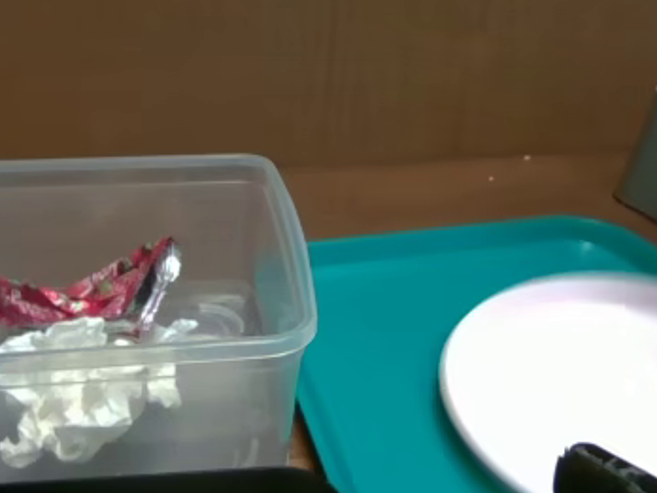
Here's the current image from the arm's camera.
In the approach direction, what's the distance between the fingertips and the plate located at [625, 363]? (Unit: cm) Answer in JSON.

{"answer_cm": 21.5}

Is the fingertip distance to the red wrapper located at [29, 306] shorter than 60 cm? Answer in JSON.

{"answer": true}

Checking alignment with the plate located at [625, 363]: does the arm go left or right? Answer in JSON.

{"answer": "right"}

